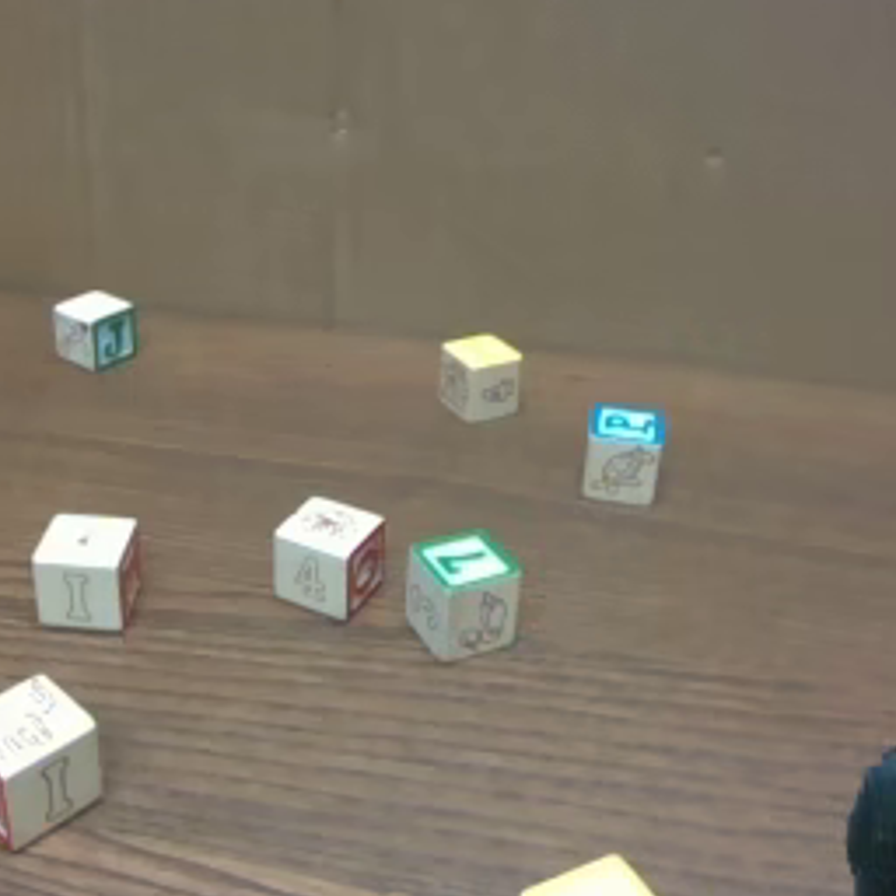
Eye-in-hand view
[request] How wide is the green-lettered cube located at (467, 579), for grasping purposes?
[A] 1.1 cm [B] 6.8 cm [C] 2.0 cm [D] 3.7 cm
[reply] D
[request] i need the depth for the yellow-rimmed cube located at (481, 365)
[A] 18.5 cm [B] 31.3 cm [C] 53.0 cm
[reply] C
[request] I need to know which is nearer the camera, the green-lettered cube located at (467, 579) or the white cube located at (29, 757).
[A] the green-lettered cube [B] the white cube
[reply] B
